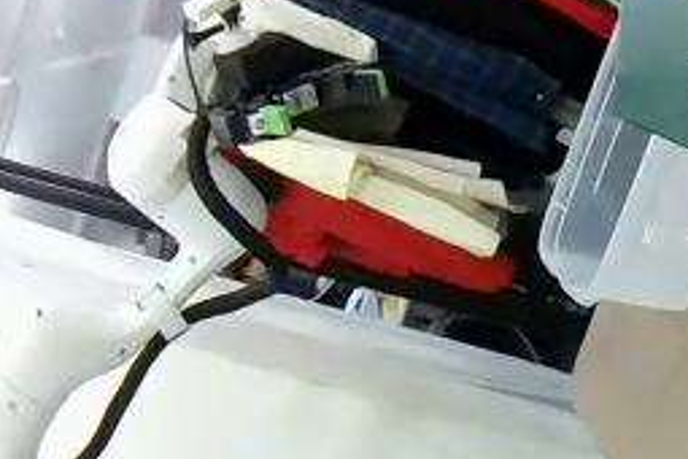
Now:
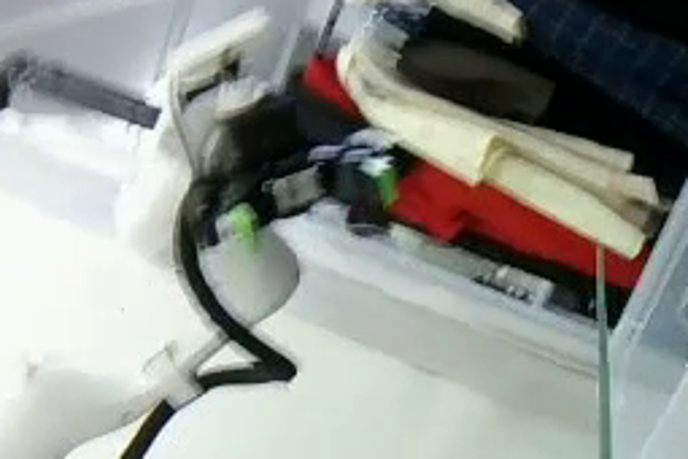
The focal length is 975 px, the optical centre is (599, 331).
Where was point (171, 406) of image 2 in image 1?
[163, 339]
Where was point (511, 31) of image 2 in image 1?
[366, 57]
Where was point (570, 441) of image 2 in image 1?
[455, 432]
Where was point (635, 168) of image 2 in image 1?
[484, 174]
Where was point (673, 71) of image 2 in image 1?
[512, 80]
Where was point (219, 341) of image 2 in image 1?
[204, 276]
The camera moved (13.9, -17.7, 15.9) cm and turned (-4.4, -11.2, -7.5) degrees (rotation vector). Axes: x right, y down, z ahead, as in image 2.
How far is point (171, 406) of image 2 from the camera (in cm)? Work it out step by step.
Same point in image 1: (163, 339)
Lens distortion: too large to triangulate
Depth ≈ 83.5 cm
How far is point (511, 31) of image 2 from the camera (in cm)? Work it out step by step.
Same point in image 1: (366, 57)
Lens distortion: too large to triangulate
Depth ≈ 165.0 cm
